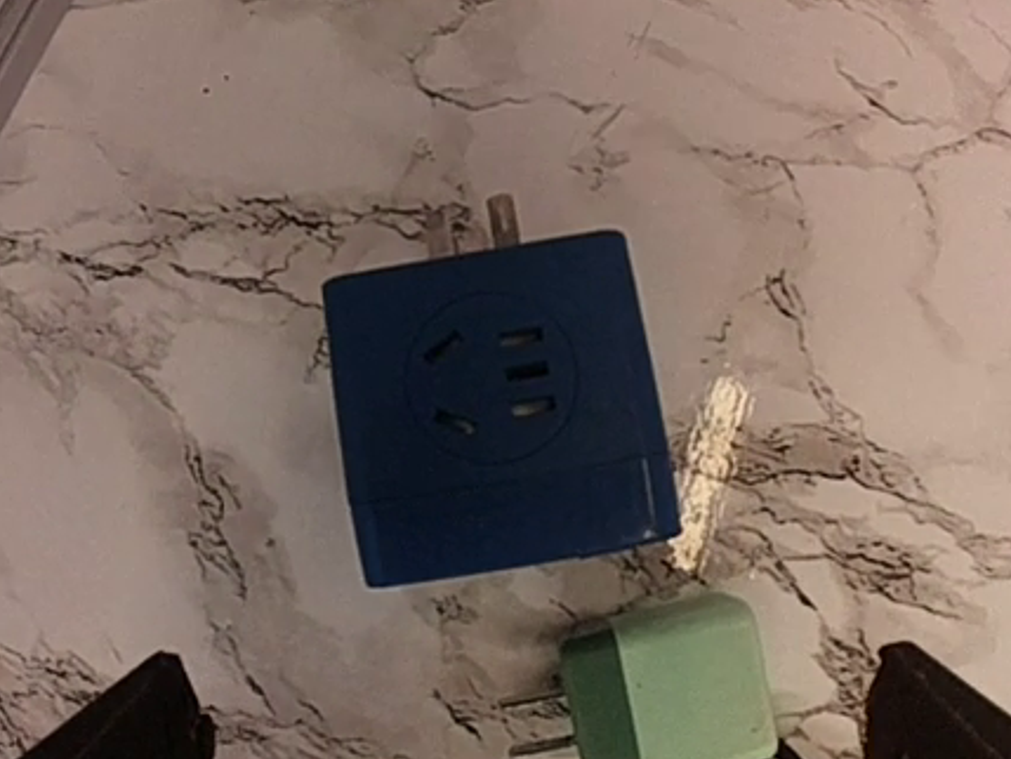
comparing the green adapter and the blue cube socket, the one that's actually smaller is the green adapter.
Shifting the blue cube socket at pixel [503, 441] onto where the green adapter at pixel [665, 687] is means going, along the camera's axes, 1.4 inches to the right, 2.3 inches down and 0.7 inches forward.
